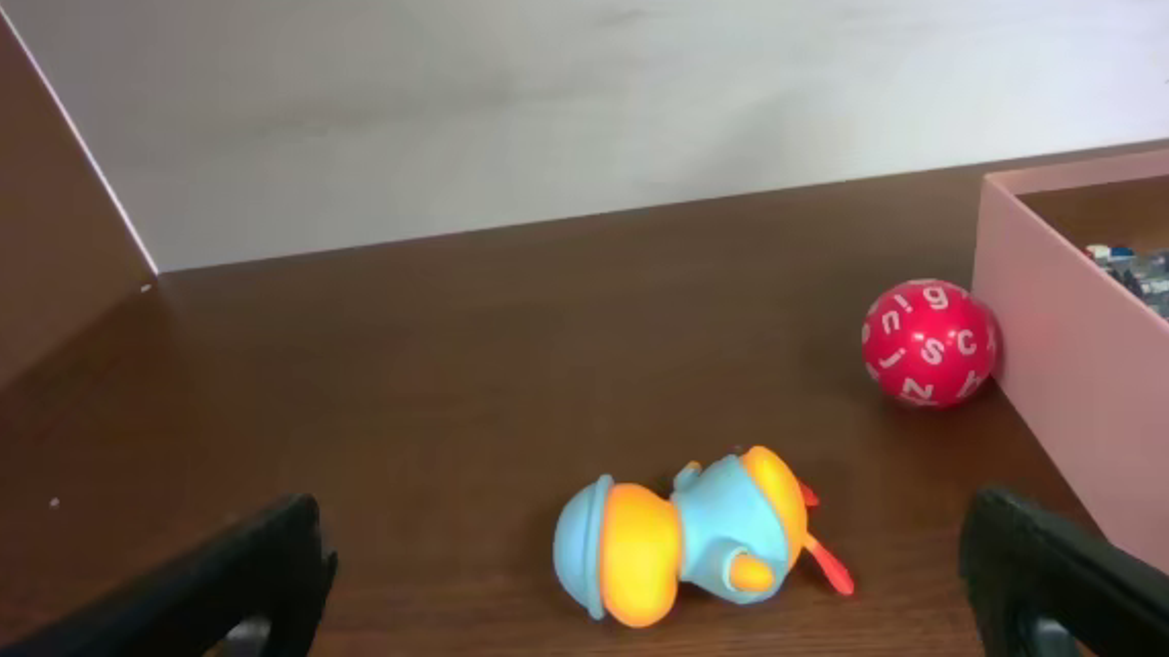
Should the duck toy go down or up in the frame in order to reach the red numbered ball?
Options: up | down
up
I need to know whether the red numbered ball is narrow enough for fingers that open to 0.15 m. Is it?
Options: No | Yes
Yes
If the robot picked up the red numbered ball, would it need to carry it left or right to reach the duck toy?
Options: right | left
left
